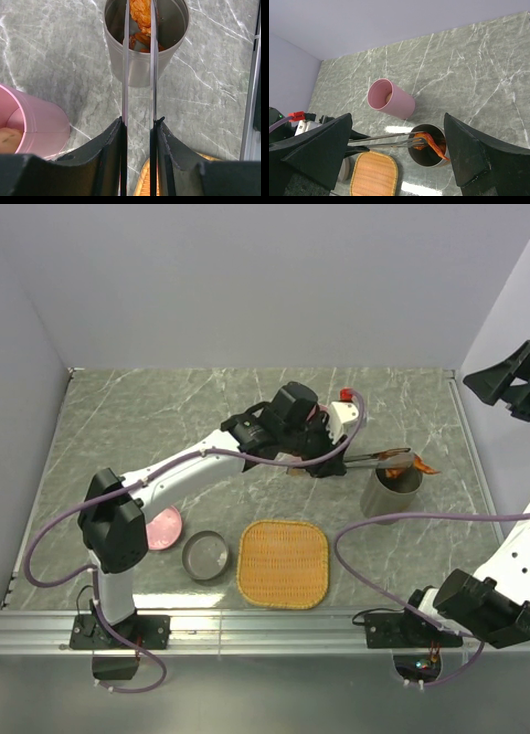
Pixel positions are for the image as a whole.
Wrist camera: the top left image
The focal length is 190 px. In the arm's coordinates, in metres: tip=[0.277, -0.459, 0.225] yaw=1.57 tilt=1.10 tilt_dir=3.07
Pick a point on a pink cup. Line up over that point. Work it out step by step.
Pink cup: at (38, 124)
Going straight down, the gripper lands at: (131, 134)
Error right in the image: about -0.110 m
Error up in the image: about 0.004 m
Image right, in the arm's axes = (cos(yaw), sin(yaw)) = (cos(1.57), sin(1.57)) = (0.001, 1.000)
Image up, in the arm's axes = (-sin(yaw), cos(yaw)) = (-1.000, 0.001)
Move = error right * image right + error up * image up = -0.110 * (0.001, 1.000) + 0.004 * (-1.000, 0.001) = (-0.004, -0.110) m
Goal = tip + move = (0.277, -0.459) + (-0.004, -0.110) = (0.273, -0.569) m
Length of the move = sqrt((-0.004)^2 + (-0.110)^2) = 0.110 m
Lined up before the move (within 0.02 m)? 0.110 >= 0.02, so no
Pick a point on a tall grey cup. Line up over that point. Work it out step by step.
Tall grey cup: at (139, 66)
Going straight down, the gripper lands at: (131, 134)
Error right in the image: about 0.003 m
Error up in the image: about 0.082 m
Image right, in the arm's axes = (cos(yaw), sin(yaw)) = (cos(1.57), sin(1.57)) = (0.001, 1.000)
Image up, in the arm's axes = (-sin(yaw), cos(yaw)) = (-1.000, 0.001)
Move = error right * image right + error up * image up = 0.003 * (0.001, 1.000) + 0.082 * (-1.000, 0.001) = (-0.082, 0.003) m
Goal = tip + move = (0.277, -0.459) + (-0.082, 0.003) = (0.195, -0.456) m
Length of the move = sqrt((-0.082)^2 + 0.003^2) = 0.082 m
Lined up before the move (within 0.02 m)? 0.082 >= 0.02, so no
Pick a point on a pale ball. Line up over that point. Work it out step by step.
Pale ball: at (7, 139)
Going straight down, the gripper lands at: (131, 134)
Error right in the image: about -0.178 m
Error up in the image: about -0.013 m
Image right, in the arm's axes = (cos(yaw), sin(yaw)) = (cos(1.57), sin(1.57)) = (0.001, 1.000)
Image up, in the arm's axes = (-sin(yaw), cos(yaw)) = (-1.000, 0.001)
Move = error right * image right + error up * image up = -0.178 * (0.001, 1.000) + (-0.013) * (-1.000, 0.001) = (0.013, -0.178) m
Goal = tip + move = (0.277, -0.459) + (0.013, -0.178) = (0.290, -0.637) m
Length of the move = sqrt(0.013^2 + (-0.178)^2) = 0.178 m
Lined up before the move (within 0.02 m)? 0.178 >= 0.02, so no
